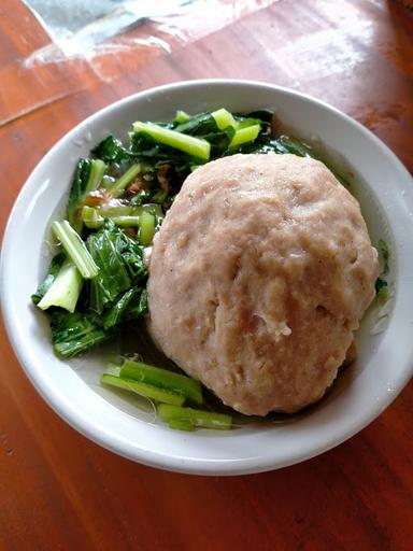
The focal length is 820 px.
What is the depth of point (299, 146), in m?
0.38
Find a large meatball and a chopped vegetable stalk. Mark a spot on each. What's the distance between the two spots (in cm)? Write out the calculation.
Large meatball: at (260, 279), depth ≈ 29.5 cm
Chopped vegetable stalk: at (144, 390), depth ≈ 32.4 cm
Gap across the image ≈ 6.2 cm
Depth gap = 32.4 - 29.5 = 2.9 cm
Total distance = √(gap across the image² + depth gap²) = √(6.2² + 2.9²) = 6.8 cm
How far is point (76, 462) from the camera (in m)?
0.33
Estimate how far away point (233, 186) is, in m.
0.31
